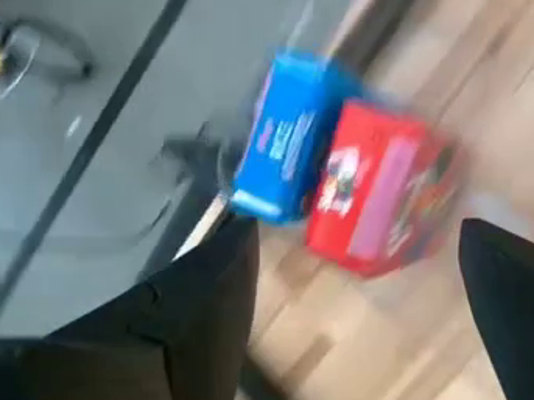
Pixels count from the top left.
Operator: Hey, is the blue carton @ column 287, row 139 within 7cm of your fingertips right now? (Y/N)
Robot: N
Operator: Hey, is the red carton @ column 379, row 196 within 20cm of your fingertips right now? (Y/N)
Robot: Y
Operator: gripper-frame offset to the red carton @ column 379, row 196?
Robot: right 1.7cm, then down 3.6cm, then forward 10.5cm
